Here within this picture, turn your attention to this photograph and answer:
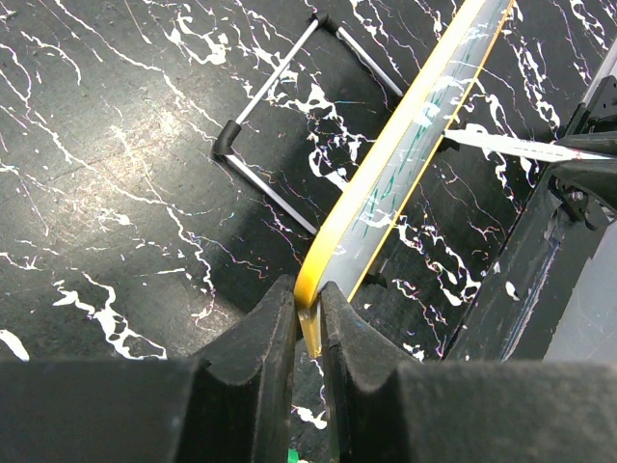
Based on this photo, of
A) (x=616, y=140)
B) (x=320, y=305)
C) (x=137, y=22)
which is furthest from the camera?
(x=137, y=22)

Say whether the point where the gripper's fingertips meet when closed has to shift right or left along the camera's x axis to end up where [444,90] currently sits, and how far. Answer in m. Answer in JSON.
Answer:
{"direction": "right", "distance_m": 0.055}

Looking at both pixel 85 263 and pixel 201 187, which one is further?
pixel 201 187

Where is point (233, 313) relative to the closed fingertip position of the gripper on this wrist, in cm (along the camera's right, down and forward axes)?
(-5.2, 3.9, 14.5)

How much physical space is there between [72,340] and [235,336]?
205 mm

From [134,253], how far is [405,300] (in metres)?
0.224

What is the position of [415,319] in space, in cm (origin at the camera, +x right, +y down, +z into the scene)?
(9.5, 7.8, 36.8)

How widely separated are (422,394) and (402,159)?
6.19 inches

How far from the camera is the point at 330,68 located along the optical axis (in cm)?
34.1

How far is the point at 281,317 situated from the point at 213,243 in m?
0.196

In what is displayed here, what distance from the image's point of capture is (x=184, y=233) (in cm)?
28.2

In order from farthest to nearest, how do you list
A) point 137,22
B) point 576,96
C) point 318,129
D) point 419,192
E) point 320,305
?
point 576,96
point 419,192
point 318,129
point 137,22
point 320,305

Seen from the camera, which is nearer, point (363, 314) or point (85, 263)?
point (85, 263)

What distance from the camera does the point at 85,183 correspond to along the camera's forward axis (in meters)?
0.257

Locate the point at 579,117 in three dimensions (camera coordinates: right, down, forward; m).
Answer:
(0.328, -0.138, 0.495)

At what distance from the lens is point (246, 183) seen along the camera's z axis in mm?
303

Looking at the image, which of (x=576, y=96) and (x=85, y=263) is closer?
(x=85, y=263)

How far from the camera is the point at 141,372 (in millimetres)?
33

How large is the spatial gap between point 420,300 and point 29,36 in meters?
0.344

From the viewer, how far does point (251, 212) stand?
0.997 feet

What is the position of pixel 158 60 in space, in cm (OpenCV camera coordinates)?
(-10.0, -11.5, 28.0)

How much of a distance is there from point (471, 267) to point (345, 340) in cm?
34.9

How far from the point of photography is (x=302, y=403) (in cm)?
31.5

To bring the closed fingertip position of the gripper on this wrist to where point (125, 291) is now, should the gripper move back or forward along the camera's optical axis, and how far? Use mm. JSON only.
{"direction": "forward", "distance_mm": 114}

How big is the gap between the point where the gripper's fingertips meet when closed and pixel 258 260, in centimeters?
15.9

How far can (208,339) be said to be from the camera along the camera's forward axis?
0.286 meters

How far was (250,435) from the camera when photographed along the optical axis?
54 mm
